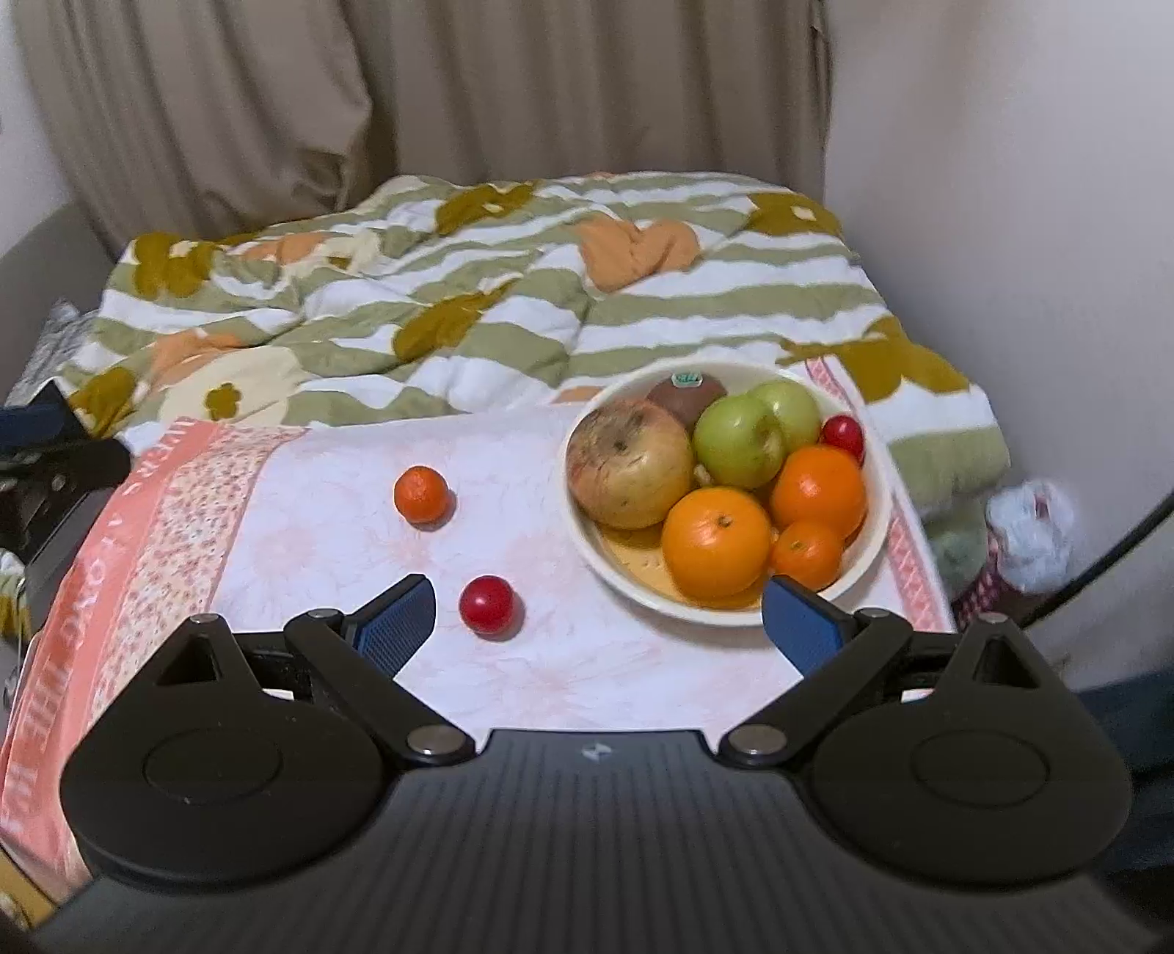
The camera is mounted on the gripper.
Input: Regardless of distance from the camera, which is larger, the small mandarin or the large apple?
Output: The large apple.
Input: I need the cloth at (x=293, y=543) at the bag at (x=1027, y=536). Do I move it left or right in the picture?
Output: Right.
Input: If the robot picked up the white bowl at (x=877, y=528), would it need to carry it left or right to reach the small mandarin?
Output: Left.
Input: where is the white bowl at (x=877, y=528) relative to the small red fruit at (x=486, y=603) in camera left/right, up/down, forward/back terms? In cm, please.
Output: 21.3 cm right, 3.7 cm up, 0.5 cm back.
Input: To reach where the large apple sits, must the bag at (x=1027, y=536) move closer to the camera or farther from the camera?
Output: Closer.
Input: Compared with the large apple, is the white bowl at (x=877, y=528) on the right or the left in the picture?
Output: Right.
